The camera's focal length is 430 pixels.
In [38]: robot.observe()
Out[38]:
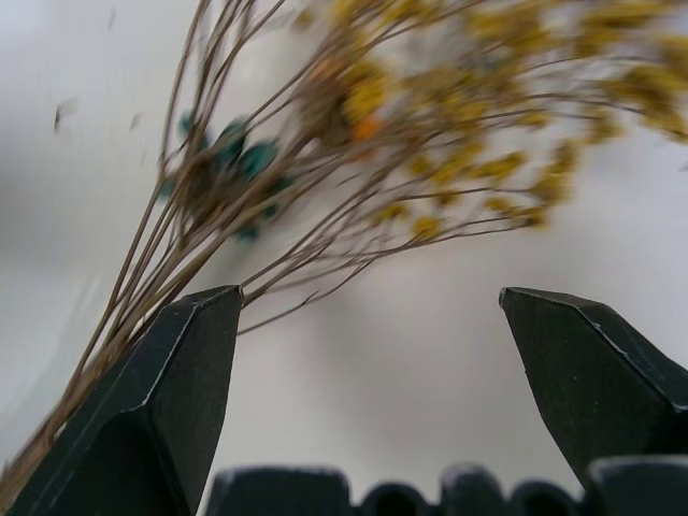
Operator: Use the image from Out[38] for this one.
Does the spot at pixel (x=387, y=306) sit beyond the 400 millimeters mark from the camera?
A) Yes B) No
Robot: B)
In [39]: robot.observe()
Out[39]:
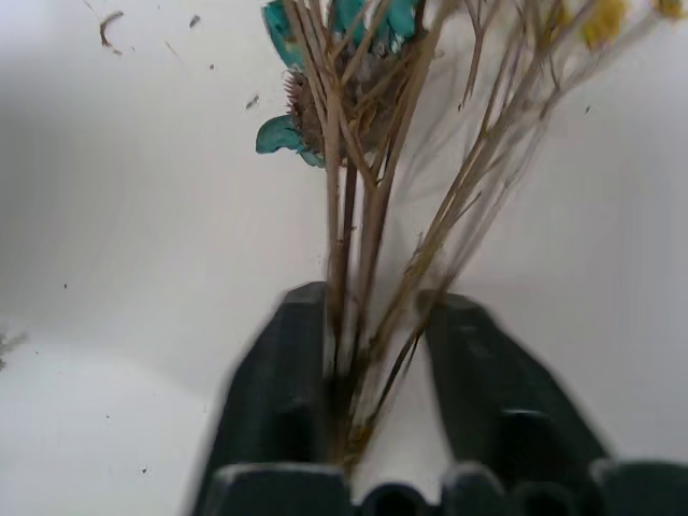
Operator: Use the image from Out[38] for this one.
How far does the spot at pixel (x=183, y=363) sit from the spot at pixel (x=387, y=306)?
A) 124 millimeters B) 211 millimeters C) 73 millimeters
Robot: A)
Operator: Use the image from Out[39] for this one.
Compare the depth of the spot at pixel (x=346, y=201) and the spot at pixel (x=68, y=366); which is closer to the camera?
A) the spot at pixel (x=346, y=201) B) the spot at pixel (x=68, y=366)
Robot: A)
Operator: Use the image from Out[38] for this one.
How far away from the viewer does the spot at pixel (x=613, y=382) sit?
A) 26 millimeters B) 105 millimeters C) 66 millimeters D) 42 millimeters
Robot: C)
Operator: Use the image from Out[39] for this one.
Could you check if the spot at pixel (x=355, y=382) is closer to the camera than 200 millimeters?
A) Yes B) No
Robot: A)
